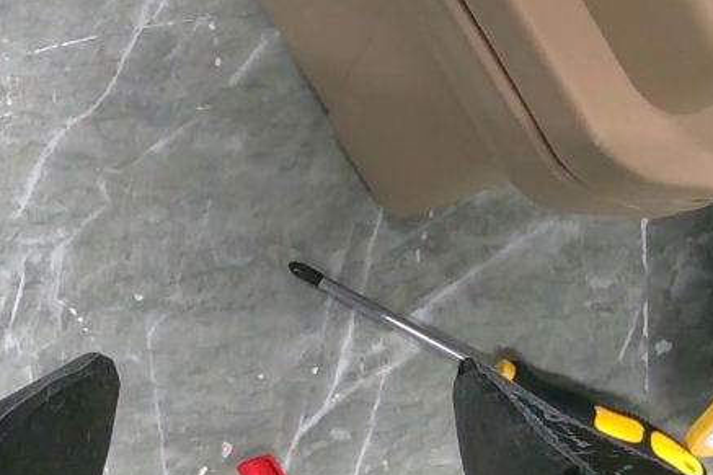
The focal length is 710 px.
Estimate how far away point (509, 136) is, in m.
0.138
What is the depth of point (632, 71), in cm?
11.7
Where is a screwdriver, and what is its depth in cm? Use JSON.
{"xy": [627, 423], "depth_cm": 29.4}
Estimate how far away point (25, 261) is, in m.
0.281
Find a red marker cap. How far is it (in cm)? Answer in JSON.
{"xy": [263, 474], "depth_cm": 28.4}
